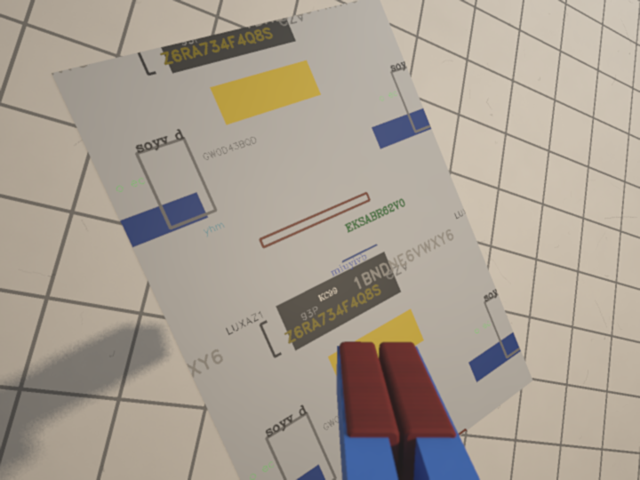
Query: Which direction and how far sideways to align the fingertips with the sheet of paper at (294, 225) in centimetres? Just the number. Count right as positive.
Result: -3.1
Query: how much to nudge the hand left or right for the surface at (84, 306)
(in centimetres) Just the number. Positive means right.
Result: -13.5
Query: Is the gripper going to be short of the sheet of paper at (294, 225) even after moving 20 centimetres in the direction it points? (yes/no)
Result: no
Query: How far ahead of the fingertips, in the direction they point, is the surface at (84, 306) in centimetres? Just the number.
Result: 9.8
